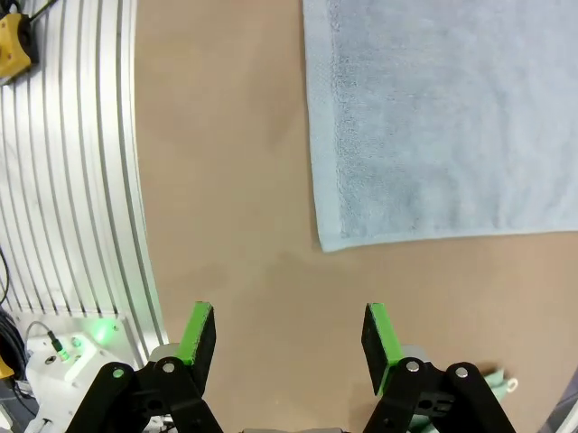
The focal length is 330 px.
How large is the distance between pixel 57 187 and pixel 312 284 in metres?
0.360

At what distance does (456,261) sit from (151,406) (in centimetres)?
26.2

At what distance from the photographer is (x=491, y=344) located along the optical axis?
30.0 centimetres

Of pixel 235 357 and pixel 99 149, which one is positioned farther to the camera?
pixel 99 149

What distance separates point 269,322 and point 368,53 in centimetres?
22.8

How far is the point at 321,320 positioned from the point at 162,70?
0.236m

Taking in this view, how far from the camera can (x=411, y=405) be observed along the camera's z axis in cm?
7.9

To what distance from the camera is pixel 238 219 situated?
242 millimetres

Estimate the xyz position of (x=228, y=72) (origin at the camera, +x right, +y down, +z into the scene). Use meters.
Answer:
(-0.044, -0.106, 0.211)

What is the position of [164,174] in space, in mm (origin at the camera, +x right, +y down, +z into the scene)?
(-93, -36, 228)

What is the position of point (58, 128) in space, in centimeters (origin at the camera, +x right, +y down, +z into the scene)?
(-30.2, -12.4, 33.7)

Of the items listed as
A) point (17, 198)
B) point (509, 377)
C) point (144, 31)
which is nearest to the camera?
point (144, 31)

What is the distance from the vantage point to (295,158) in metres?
0.232

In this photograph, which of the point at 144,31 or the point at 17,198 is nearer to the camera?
the point at 144,31

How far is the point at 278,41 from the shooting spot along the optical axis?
0.206 meters

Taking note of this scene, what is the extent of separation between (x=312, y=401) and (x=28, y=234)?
45.1cm

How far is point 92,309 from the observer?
0.415 meters

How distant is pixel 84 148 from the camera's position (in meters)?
0.350

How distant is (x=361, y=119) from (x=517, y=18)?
0.632 ft

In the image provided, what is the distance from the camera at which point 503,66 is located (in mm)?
215

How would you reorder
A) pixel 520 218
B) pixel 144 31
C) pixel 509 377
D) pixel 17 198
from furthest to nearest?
pixel 17 198
pixel 509 377
pixel 520 218
pixel 144 31

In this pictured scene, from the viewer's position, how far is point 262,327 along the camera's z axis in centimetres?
27.1

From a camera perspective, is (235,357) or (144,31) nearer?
(144,31)
